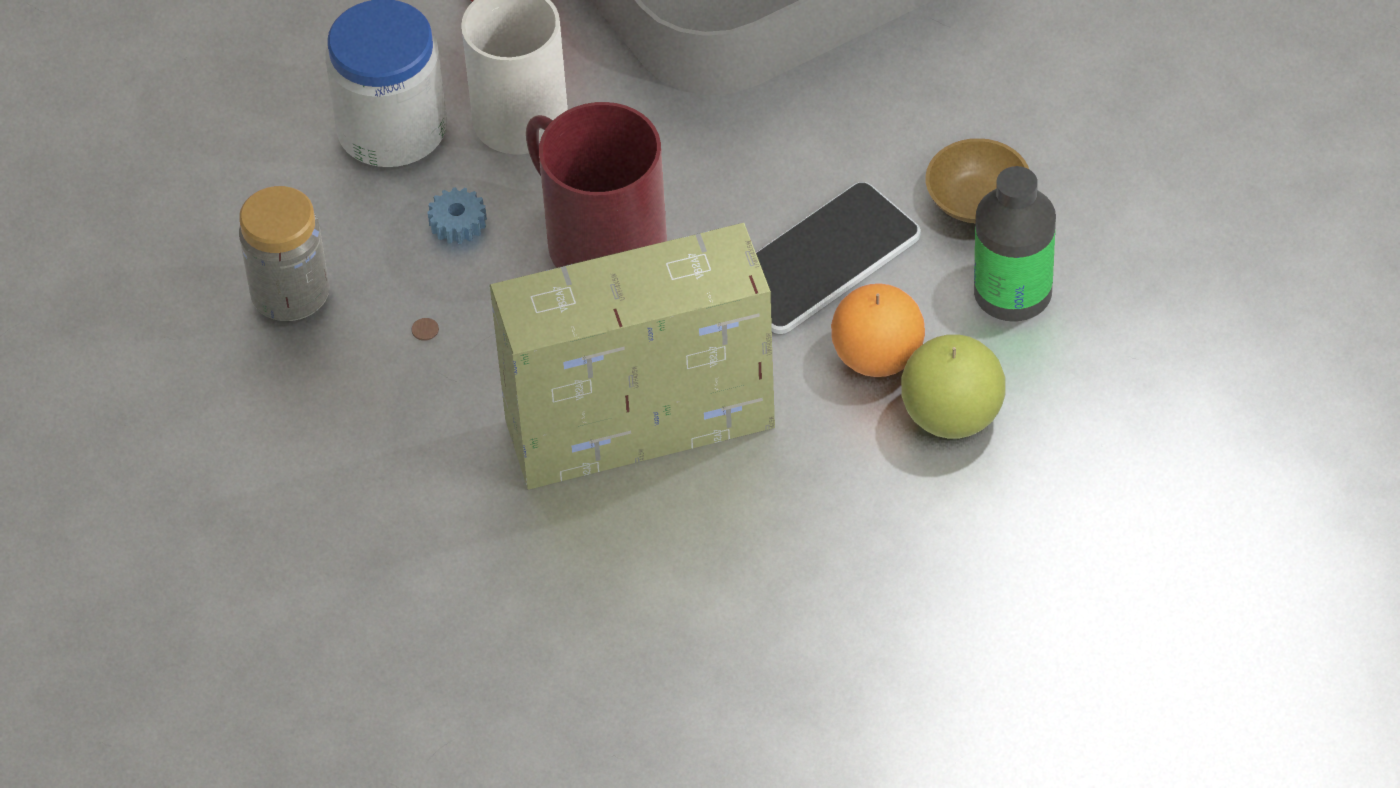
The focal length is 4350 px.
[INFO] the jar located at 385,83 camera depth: 3.29 metres
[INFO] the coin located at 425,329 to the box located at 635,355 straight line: 0.24 metres
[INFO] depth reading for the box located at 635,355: 3.09 metres
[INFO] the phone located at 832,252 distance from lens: 3.29 metres
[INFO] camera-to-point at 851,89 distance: 3.40 metres
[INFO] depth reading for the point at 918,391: 3.15 metres
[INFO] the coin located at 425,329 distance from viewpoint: 3.27 metres
